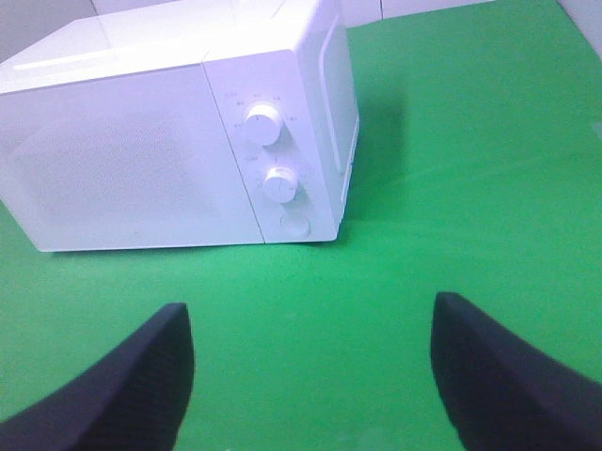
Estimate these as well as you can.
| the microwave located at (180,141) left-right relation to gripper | Left. |
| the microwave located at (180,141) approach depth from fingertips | 39.4 centimeters. |
